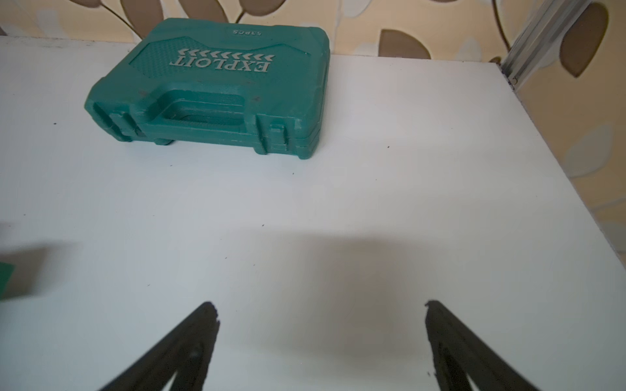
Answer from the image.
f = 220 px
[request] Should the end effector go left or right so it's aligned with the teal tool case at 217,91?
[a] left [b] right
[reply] a
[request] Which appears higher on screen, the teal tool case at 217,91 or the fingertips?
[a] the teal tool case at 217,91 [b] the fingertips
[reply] a
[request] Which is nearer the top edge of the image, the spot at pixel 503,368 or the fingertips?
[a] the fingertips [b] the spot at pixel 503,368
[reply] a
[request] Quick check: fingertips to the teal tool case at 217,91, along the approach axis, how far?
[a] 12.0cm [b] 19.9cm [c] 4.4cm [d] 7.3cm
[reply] b
